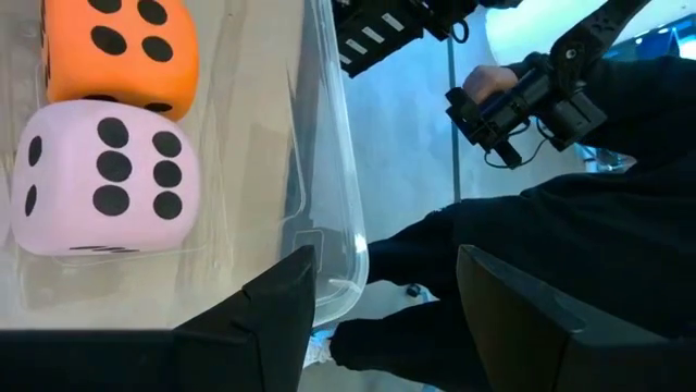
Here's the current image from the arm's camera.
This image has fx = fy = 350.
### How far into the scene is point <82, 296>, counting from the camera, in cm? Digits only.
24.8

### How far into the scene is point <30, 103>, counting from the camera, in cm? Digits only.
24.2

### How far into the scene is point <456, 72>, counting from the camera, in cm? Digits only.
213.8

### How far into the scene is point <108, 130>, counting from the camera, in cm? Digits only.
18.8

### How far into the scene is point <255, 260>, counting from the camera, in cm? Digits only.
34.6

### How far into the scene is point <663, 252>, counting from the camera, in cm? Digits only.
45.7

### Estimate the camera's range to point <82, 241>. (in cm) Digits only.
18.0

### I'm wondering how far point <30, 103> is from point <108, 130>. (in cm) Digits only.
11.0

